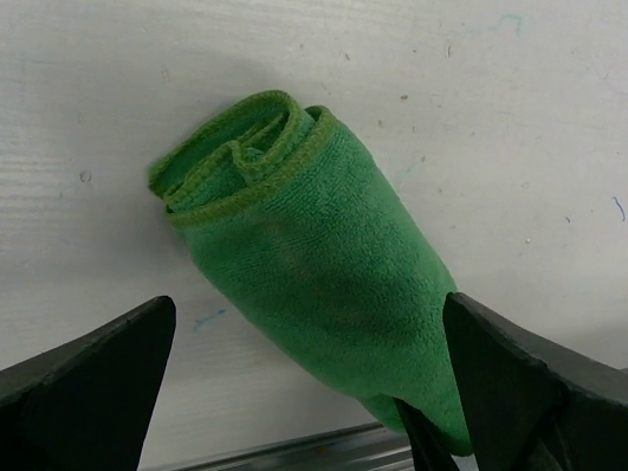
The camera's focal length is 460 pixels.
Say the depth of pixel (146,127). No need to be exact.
0.17 m.
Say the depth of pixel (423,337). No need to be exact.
0.17 m.
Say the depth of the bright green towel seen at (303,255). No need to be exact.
0.16 m.
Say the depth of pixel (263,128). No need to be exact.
0.16 m.
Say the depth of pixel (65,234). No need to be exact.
0.18 m.
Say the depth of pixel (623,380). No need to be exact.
0.08 m.
